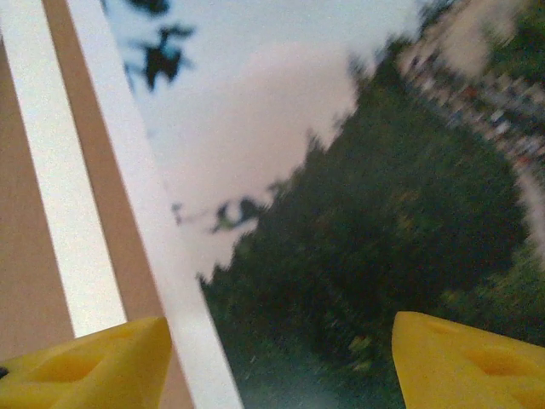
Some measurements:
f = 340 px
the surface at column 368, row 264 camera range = 12 centimetres.
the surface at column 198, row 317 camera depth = 13 centimetres.
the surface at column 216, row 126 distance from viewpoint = 13 centimetres.
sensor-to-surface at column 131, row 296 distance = 13 centimetres.
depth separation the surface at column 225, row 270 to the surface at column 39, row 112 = 3 centimetres.
